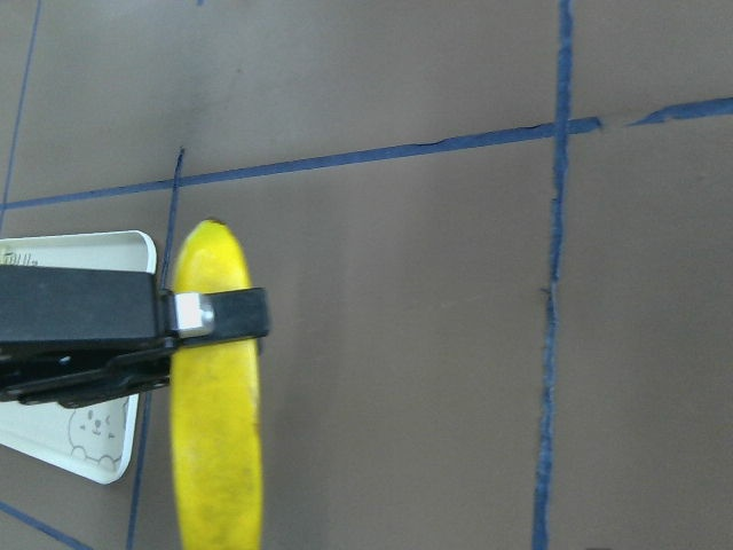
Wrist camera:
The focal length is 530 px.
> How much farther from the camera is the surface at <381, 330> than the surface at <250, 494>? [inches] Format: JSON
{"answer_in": 6.7}
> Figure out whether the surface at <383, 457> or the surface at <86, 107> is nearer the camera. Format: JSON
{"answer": "surface at <383, 457>"}
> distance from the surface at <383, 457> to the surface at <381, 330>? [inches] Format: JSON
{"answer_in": 3.7}
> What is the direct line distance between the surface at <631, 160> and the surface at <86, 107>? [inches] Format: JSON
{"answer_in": 26.4}
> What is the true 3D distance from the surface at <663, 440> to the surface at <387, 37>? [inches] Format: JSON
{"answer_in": 14.2}
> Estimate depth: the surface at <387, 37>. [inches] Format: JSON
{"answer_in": 17.6}
